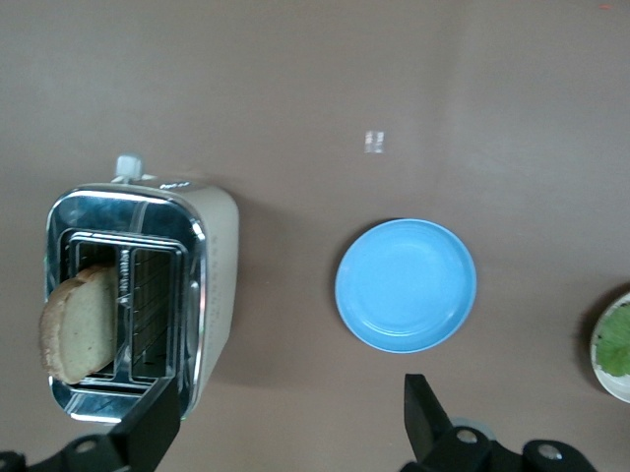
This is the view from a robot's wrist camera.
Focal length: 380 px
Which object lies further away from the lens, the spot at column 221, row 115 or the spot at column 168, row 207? The spot at column 221, row 115
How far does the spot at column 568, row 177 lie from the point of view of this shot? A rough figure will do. Around 538 millimetres
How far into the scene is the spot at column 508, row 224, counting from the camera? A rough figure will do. Around 549 millimetres
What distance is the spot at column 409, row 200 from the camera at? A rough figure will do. Around 538 millimetres
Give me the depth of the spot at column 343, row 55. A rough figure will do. Around 499 millimetres
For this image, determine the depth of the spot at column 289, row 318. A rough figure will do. Around 567 millimetres
